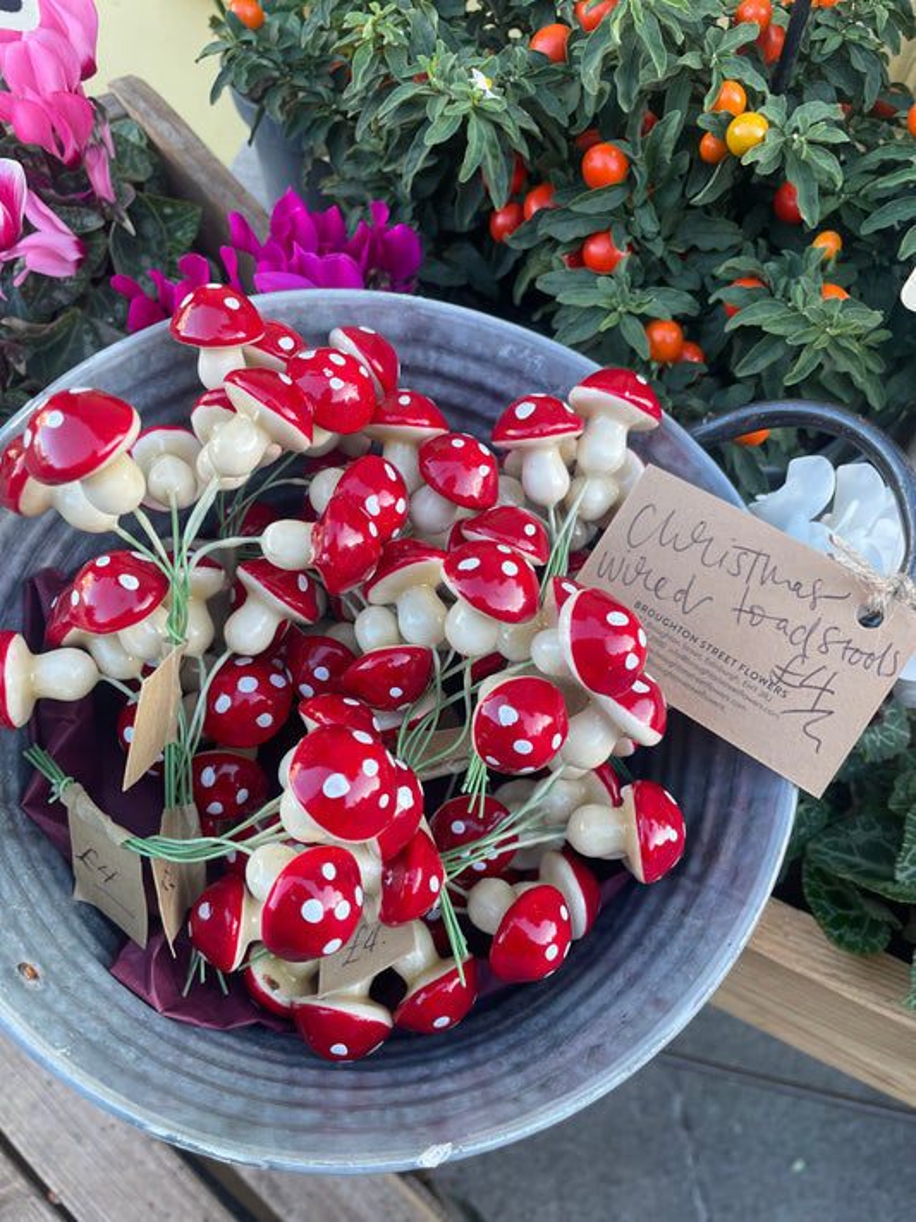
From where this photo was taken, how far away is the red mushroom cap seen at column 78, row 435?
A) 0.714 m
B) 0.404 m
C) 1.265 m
B
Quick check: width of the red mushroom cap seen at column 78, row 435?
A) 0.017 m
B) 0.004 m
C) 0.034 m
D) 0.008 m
C
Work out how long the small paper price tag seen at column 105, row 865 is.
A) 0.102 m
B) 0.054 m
B
